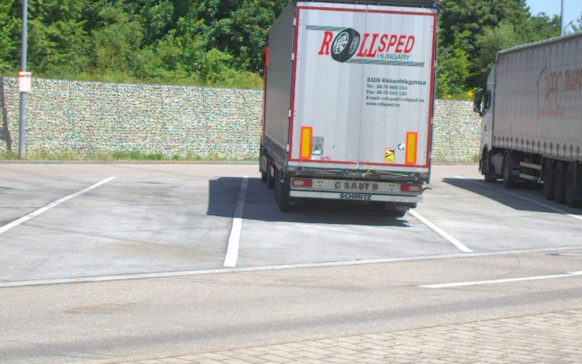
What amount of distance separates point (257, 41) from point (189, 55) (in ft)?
13.1

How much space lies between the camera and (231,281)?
17.1 m

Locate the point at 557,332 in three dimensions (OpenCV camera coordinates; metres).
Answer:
(2.03, 1.13, 11.59)

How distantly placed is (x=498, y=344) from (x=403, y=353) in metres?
0.96

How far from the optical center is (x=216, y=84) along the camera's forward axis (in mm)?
56939

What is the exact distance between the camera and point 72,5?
5290 cm

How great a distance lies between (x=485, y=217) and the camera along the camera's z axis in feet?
98.6

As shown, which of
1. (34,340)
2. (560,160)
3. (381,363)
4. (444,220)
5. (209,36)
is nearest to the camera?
(381,363)

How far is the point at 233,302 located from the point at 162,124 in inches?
1507

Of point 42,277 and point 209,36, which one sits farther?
point 209,36

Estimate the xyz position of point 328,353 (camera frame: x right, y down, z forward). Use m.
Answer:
(0.24, 1.12, 10.04)

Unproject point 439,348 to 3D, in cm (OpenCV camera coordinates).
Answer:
(102, 113, 1048)

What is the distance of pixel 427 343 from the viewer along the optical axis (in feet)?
35.1

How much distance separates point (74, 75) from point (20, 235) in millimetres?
29979

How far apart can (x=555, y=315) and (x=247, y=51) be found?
1918 inches

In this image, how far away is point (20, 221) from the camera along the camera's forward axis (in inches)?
951

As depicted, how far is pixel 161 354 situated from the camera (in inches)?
422

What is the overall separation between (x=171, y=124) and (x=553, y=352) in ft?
141

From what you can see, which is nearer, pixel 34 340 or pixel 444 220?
pixel 34 340

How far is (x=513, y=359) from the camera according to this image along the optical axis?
1009 centimetres

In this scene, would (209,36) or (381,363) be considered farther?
(209,36)

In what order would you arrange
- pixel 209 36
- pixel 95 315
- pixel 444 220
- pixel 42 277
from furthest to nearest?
pixel 209 36 > pixel 444 220 > pixel 42 277 > pixel 95 315

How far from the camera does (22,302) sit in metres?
14.4
